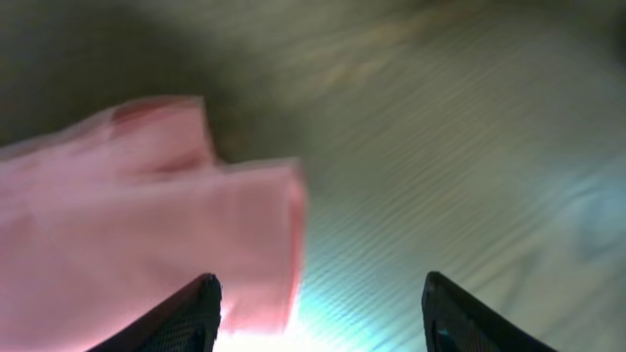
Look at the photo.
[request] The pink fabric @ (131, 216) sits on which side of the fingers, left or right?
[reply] left
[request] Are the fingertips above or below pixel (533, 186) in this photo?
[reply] below
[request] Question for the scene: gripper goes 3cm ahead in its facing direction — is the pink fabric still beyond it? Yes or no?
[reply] yes
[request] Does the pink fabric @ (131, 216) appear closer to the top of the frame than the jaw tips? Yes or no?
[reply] yes
